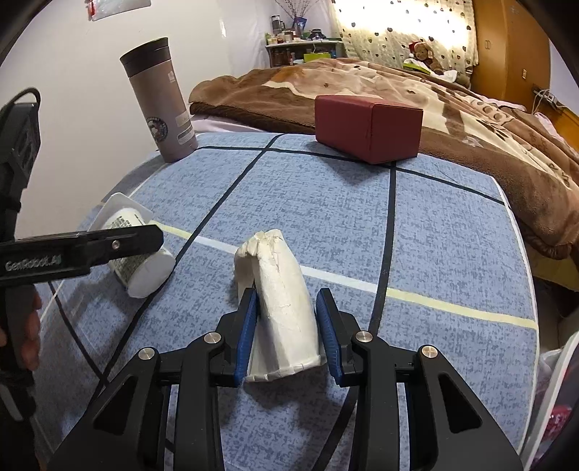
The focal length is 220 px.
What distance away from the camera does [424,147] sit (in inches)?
13.61

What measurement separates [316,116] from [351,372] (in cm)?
26.9

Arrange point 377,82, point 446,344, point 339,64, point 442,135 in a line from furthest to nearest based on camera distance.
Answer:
point 339,64 → point 377,82 → point 442,135 → point 446,344

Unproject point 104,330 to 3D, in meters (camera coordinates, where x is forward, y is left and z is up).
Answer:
(0.133, 0.154, -0.077)

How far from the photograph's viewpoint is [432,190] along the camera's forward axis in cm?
19.0

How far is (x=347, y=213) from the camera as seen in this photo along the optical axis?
183mm

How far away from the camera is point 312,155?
25.1cm

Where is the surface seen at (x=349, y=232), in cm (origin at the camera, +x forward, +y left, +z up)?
(17.0, -5.1, 0.6)

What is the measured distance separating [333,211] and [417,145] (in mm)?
159

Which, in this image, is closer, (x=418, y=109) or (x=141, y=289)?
(x=141, y=289)

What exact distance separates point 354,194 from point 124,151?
1.159 meters

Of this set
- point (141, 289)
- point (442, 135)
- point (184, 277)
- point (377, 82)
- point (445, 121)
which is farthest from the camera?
point (377, 82)

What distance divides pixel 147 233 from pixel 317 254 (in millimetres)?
119

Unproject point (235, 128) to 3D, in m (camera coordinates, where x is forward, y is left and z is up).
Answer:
(0.439, 0.106, 0.244)

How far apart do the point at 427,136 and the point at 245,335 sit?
51.1 cm

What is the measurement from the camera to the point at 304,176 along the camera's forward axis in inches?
8.85

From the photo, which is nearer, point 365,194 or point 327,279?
point 327,279

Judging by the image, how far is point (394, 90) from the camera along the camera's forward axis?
59.0cm

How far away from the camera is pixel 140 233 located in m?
0.119

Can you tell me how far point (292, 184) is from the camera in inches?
8.60

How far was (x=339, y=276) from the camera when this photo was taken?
0.147 meters

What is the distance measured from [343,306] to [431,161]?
223mm

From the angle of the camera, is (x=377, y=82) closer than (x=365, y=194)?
No
